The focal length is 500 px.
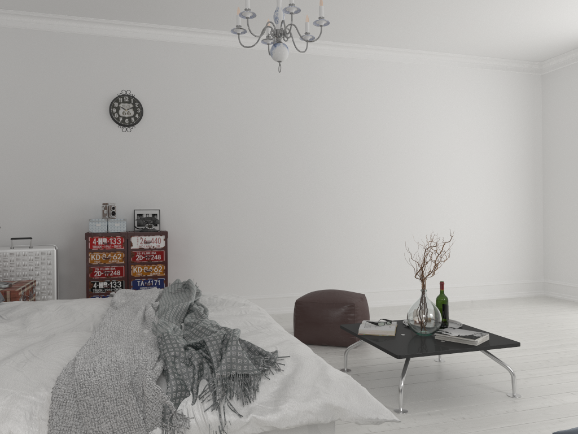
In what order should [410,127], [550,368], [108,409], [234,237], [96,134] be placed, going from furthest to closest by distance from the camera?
[410,127]
[234,237]
[96,134]
[550,368]
[108,409]

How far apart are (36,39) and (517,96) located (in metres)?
5.64

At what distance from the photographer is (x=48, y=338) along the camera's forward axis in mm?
2229

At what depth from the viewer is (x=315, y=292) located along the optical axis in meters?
4.34

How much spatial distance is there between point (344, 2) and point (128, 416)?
4.09 meters

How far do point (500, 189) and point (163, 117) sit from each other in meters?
4.23

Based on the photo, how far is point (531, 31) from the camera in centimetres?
539

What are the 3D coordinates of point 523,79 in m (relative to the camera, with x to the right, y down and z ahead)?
(3.04, -1.78, 6.49)

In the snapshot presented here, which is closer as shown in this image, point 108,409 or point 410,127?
point 108,409

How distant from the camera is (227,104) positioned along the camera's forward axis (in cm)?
537

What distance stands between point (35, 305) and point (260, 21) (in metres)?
3.48

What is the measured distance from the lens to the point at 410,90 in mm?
6009

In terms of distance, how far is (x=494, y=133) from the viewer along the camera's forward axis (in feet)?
20.9

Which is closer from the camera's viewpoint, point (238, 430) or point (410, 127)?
point (238, 430)

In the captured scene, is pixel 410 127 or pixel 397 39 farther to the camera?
pixel 410 127

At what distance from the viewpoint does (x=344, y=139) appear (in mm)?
5763

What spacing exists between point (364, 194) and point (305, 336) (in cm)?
224

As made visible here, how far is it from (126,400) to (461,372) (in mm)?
2478

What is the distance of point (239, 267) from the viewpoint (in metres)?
5.40

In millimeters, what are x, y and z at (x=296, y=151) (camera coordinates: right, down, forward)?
(85, -728, 5593)

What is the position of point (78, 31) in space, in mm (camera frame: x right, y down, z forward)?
(-2074, -1819, 4925)

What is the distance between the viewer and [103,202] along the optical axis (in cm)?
501

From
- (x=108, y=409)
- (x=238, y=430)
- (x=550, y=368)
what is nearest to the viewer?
(x=108, y=409)
